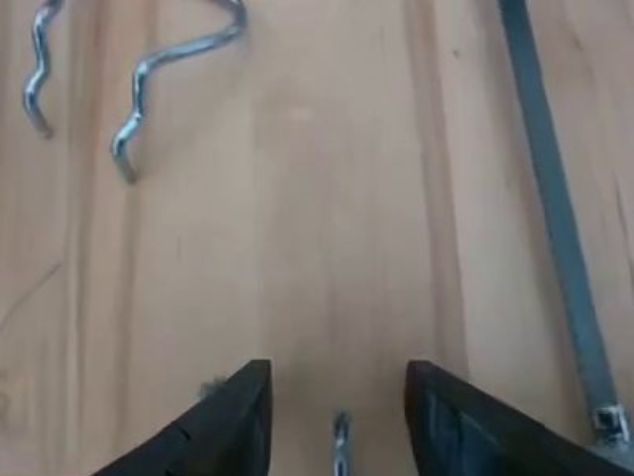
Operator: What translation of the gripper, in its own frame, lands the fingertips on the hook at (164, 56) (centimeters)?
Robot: 4.1 cm left; 6.5 cm up; 3.9 cm forward
